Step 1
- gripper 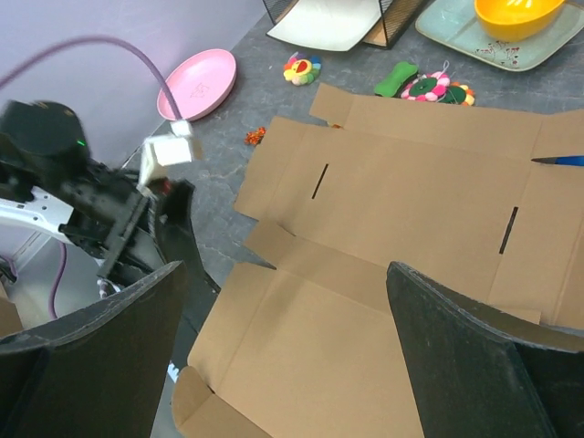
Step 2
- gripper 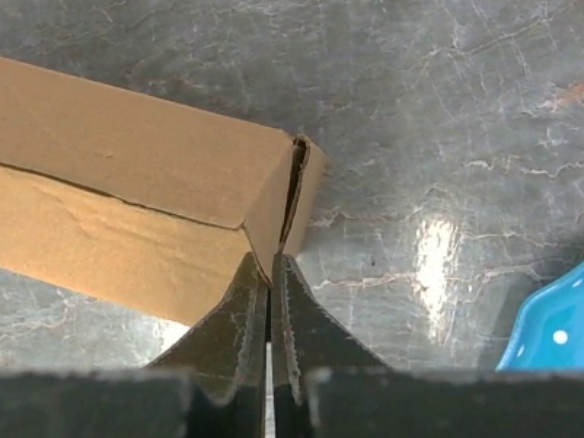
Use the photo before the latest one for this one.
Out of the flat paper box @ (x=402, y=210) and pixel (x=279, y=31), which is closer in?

the flat paper box @ (x=402, y=210)

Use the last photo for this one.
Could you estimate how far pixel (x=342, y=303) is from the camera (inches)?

around 13.5 inches

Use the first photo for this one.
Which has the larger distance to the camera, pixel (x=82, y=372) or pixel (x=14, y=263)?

pixel (x=14, y=263)

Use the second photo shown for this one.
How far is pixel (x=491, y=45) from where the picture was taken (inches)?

around 12.5 inches

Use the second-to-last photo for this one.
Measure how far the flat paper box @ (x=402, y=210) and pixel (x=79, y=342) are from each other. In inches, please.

around 17.8 inches

